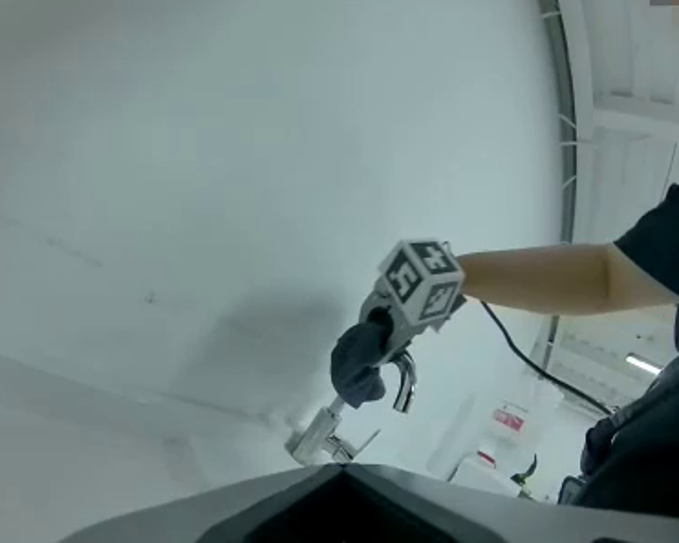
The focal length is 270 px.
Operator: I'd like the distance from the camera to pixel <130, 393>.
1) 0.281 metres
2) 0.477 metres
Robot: 1
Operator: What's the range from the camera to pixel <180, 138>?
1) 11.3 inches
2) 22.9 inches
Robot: 1
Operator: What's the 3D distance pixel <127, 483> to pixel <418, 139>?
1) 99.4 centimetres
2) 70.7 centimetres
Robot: 2
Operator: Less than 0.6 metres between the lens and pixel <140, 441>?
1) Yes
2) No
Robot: 1
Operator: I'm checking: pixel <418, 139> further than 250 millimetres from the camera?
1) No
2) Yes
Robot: 2
